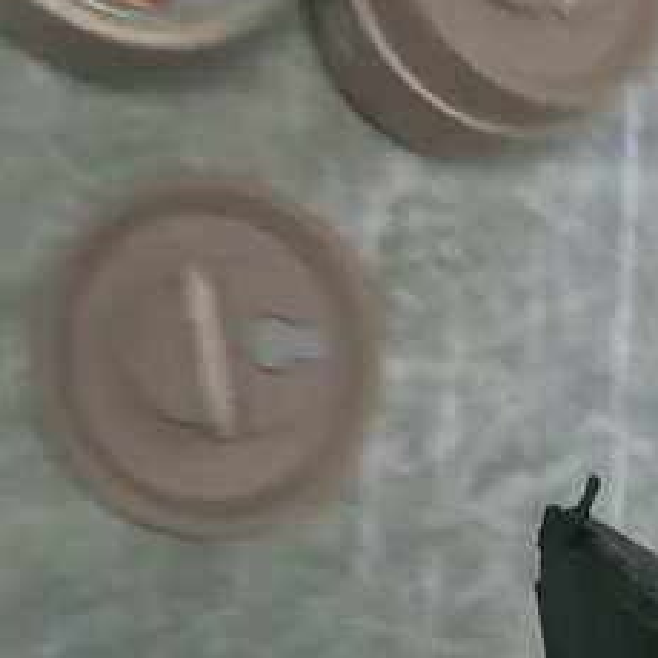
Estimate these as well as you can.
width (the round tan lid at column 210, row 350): 4 in
